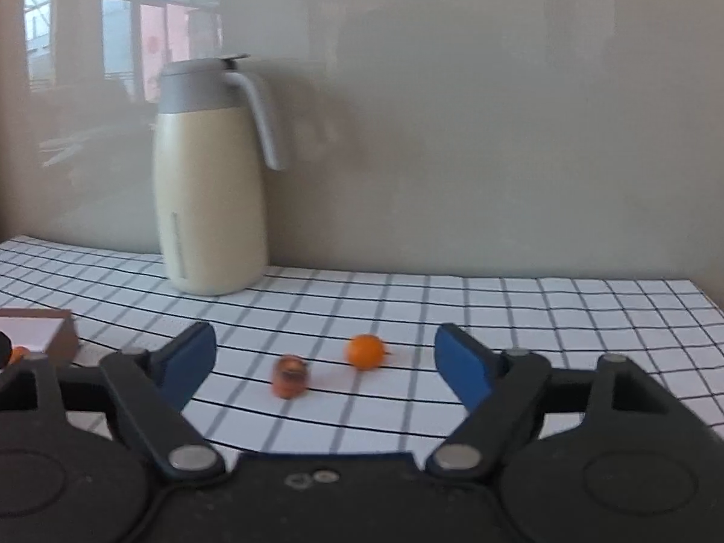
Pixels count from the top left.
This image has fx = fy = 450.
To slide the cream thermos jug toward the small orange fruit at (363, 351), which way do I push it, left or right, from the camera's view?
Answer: Right
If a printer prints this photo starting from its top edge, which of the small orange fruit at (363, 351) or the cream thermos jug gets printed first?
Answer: The cream thermos jug
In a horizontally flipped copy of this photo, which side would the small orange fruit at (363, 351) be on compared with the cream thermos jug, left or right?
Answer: Left
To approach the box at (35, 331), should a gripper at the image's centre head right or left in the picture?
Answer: Left
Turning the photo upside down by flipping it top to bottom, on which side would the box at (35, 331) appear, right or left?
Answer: Left
